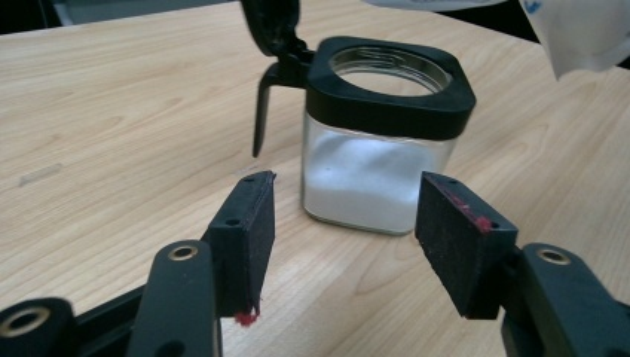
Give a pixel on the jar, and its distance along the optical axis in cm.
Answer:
[382,140], 14.0 cm

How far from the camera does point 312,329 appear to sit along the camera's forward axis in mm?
142

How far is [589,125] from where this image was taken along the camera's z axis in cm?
29.2

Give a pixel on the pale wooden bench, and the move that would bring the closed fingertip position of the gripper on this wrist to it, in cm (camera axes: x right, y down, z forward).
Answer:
(112, 95), offset (-18.3, -7.8, 16.0)

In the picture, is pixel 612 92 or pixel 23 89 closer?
pixel 23 89

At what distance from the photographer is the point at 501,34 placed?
18.63 inches

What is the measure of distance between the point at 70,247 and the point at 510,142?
1.012 feet

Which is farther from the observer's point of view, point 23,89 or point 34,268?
point 23,89

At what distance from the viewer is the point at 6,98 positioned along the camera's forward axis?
10.25 inches

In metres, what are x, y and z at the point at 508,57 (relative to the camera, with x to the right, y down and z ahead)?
(0.246, -0.155, 0.407)

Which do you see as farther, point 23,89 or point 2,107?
point 23,89

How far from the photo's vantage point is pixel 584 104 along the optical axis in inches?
12.66

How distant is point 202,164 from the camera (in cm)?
21.7

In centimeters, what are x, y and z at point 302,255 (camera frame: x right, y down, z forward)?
(-0.7, 4.0, 17.0)

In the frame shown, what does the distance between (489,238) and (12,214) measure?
230 mm

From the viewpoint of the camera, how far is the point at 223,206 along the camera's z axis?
80mm

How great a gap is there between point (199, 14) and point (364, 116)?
1.374 ft

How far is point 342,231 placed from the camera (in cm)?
18.3

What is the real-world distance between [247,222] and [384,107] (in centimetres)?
7.9
